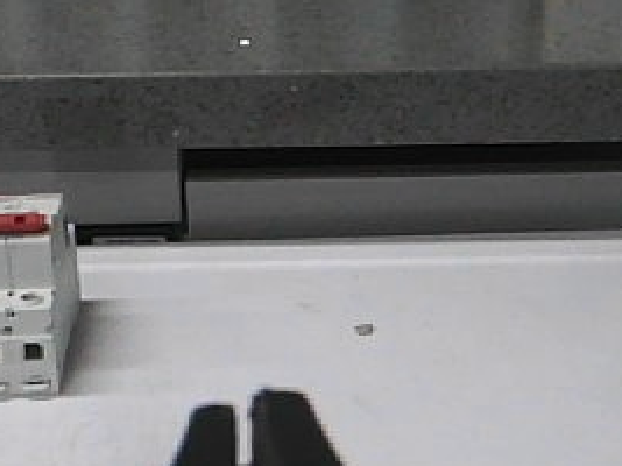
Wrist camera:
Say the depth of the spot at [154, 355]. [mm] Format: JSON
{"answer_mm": 496}
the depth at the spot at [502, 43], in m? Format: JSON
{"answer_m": 0.579}
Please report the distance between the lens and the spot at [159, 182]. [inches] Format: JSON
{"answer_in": 22.7}
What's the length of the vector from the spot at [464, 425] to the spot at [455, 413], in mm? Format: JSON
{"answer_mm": 8}
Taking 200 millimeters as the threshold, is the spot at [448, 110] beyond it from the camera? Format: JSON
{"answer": true}
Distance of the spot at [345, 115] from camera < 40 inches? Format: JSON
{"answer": true}
